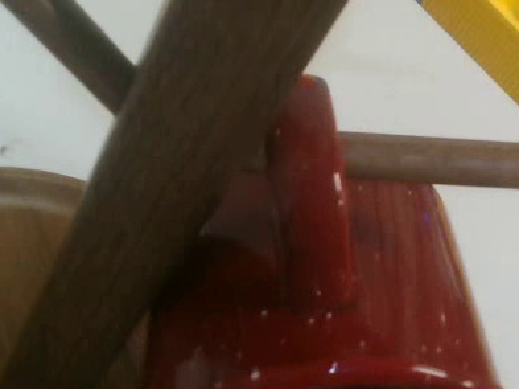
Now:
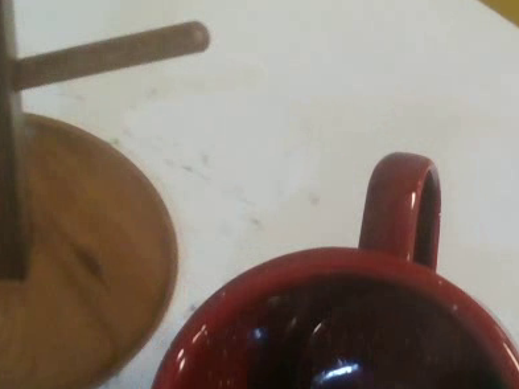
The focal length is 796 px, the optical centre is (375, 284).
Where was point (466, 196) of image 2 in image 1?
out of view
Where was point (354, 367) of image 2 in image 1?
out of view
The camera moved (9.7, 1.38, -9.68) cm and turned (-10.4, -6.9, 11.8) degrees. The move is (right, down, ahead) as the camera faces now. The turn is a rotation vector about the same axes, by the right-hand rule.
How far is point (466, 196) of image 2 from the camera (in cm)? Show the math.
Same point in image 1: out of view, so can't triangulate
Estimated depth ≈ 47.1 cm
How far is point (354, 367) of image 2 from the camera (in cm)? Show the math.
Same point in image 1: out of view, so can't triangulate
Estimated depth ≈ 23.2 cm
